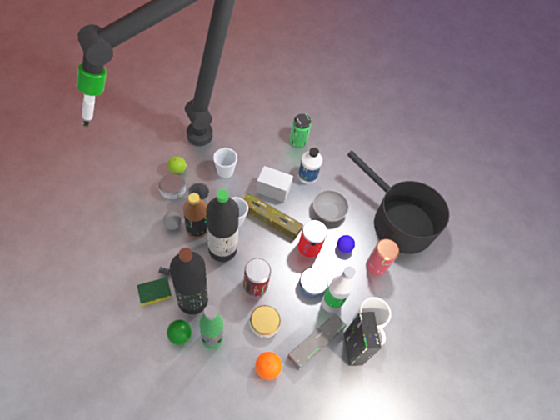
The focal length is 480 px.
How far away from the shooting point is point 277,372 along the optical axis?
1.232 meters

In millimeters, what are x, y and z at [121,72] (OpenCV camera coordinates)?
(-607, -523, 1782)

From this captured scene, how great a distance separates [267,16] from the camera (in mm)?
2029

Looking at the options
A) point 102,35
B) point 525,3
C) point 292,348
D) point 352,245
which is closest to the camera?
point 102,35

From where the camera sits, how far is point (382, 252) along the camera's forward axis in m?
1.362

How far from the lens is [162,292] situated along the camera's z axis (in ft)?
4.371

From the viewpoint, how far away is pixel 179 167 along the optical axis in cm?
153.2

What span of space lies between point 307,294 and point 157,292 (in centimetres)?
42.9

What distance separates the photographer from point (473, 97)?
6.196ft

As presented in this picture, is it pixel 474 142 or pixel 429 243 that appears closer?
pixel 429 243

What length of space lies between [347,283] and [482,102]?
1.070m

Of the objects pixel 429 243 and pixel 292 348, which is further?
pixel 429 243

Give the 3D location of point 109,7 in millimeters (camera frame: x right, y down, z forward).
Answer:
(-719, -852, 1966)

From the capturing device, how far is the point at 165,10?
116.8cm

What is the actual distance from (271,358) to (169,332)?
27.7 centimetres

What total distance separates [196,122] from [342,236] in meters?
0.593

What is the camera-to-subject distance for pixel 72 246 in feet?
4.597
